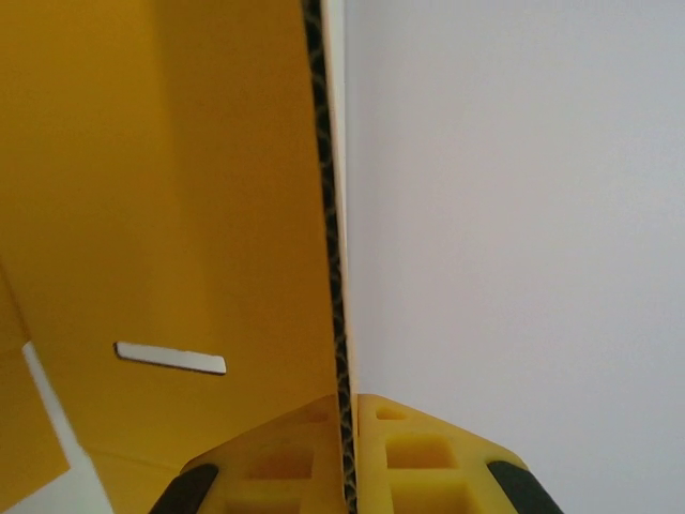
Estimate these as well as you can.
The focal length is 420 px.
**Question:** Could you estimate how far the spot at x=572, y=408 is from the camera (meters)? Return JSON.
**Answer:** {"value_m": 0.461}

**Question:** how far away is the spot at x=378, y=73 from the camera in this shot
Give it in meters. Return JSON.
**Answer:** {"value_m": 0.426}

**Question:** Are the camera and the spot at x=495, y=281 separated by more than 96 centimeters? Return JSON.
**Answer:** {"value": false}

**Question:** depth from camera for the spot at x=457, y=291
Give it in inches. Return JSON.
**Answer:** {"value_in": 18.5}

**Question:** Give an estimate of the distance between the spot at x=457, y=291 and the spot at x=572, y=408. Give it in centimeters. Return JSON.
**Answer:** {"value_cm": 18.2}

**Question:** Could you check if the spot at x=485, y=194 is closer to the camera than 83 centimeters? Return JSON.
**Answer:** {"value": true}

